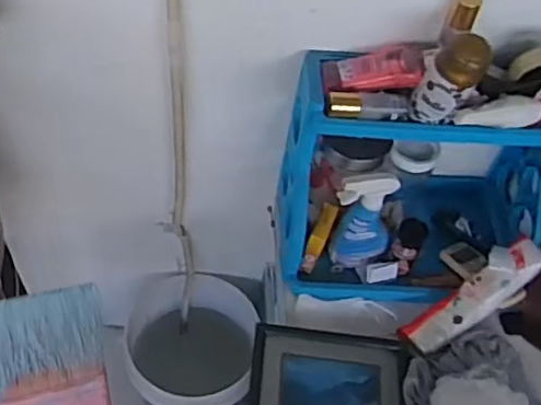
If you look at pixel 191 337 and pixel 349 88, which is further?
pixel 191 337

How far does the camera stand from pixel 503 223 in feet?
3.867

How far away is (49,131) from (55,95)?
0.085 m

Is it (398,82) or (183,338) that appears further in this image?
(183,338)

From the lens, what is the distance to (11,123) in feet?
3.665

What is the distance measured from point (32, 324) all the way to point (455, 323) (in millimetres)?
850

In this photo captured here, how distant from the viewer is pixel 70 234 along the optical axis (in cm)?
132.4

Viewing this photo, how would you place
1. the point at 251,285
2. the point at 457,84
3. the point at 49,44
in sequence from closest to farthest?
the point at 457,84 → the point at 49,44 → the point at 251,285

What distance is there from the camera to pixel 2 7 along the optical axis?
92.2 centimetres

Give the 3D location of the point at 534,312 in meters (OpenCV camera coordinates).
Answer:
(0.424, 0.178, 1.077)

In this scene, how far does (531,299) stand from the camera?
1.082 meters

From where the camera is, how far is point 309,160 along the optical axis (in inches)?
39.30

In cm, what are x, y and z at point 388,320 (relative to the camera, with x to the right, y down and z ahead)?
(18.8, 19.0, 105.1)

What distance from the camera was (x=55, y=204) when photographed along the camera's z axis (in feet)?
4.158

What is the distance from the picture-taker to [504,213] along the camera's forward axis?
3.867ft

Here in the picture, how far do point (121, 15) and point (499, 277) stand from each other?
71.8 cm

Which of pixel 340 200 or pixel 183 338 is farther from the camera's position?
pixel 183 338

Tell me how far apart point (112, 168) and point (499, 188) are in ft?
2.375

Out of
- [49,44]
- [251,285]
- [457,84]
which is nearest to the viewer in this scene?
[457,84]

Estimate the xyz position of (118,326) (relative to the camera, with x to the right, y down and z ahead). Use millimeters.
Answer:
(-352, 289, 1445)

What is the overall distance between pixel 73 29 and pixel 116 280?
2.070 feet

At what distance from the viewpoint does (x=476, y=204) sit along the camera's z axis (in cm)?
122.6

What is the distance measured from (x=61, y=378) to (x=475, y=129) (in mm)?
766
